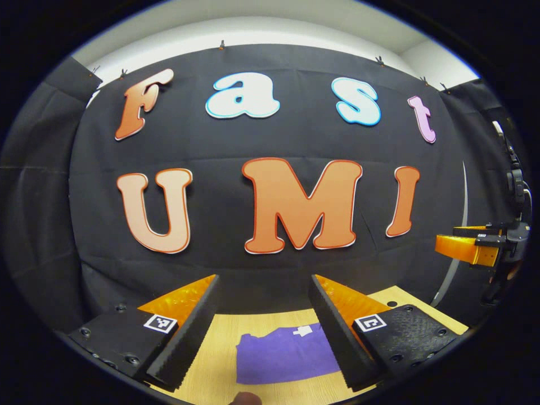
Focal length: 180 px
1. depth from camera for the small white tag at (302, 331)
53.6 cm
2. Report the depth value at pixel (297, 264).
57.6 cm
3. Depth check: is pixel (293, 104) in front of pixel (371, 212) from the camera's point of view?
yep
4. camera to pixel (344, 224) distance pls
55.7 cm
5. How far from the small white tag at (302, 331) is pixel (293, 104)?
93.5 cm
